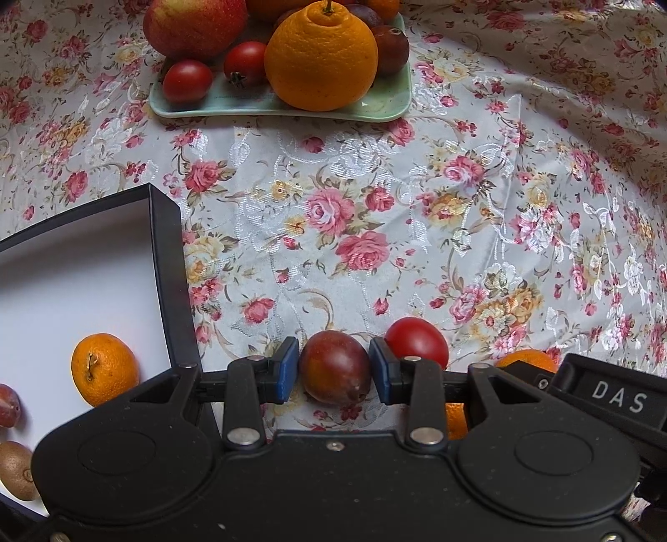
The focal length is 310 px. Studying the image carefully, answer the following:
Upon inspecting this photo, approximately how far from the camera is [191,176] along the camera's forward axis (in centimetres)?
16.9

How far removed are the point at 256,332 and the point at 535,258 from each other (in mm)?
186

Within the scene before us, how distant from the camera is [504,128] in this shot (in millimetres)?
190

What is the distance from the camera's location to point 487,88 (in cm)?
19.4

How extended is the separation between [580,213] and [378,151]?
0.588ft

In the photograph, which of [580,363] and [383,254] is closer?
[580,363]

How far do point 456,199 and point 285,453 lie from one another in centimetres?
17.3

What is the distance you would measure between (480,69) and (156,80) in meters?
0.252

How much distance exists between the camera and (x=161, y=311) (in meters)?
0.114

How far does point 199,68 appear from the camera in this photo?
6.07 inches

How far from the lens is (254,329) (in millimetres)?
160

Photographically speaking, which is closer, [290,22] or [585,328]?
[290,22]

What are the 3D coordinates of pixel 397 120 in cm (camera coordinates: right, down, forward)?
(4.0, -10.0, 18.8)

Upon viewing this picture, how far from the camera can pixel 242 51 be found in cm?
15.5

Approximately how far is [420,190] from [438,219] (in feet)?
0.068

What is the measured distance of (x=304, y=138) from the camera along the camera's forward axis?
7.07 inches

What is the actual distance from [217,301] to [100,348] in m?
0.071

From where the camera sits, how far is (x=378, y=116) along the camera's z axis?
7.03 inches

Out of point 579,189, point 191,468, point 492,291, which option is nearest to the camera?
point 191,468

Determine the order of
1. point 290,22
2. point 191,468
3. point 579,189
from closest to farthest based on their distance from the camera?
point 191,468 < point 290,22 < point 579,189

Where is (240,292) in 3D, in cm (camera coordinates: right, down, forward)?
(-5.2, 1.1, 16.3)

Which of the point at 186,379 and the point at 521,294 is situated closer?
the point at 186,379

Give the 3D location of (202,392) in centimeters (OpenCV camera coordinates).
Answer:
(-4.4, 3.9, 8.9)
